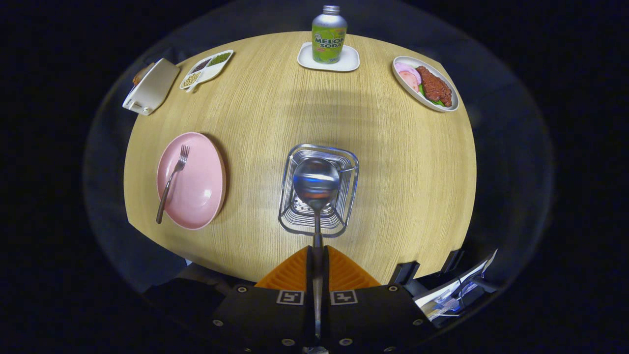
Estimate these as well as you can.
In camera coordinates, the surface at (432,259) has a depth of 25.8 centimetres.
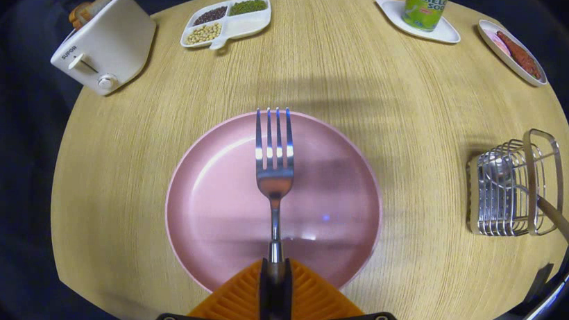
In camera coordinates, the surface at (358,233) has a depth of 18.7 centimetres.
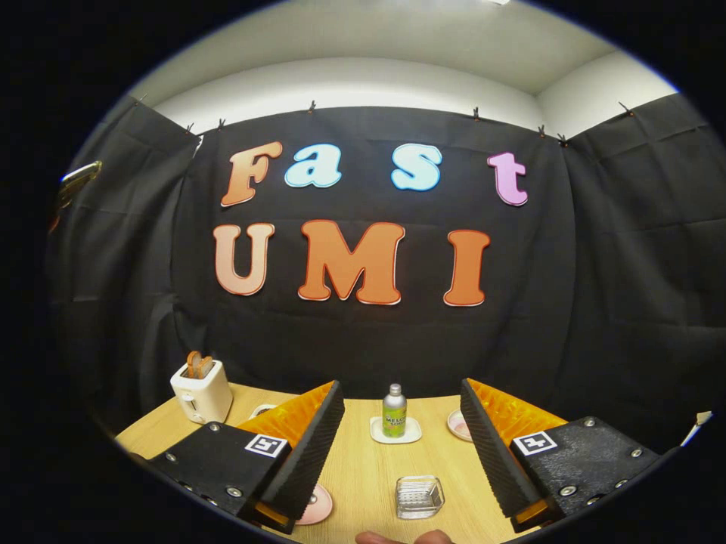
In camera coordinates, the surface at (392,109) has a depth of 83.6 centimetres.
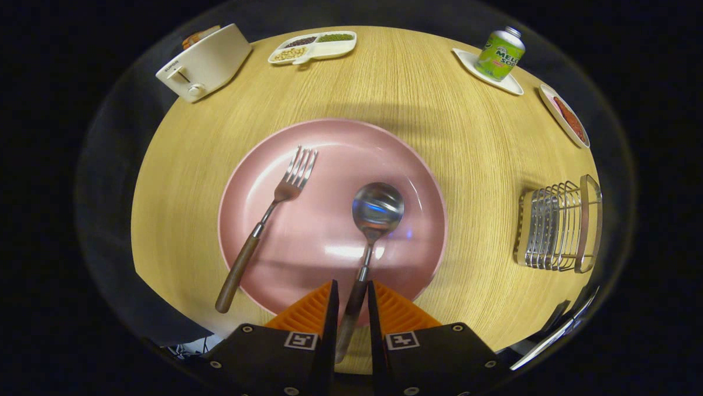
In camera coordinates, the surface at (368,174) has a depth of 17.7 centimetres.
